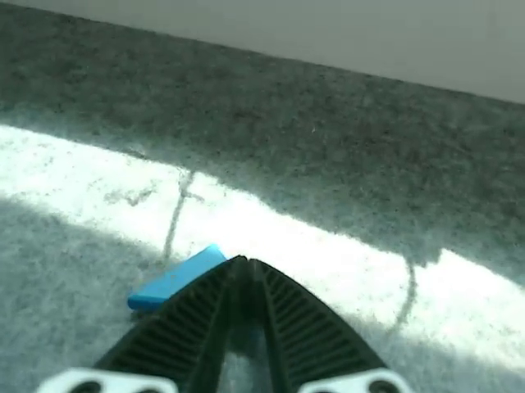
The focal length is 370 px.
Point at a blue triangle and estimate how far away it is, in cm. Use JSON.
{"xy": [157, 291], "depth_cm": 11.8}
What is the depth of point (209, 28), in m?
0.24
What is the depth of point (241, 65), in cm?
22.4
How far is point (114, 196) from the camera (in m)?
0.15
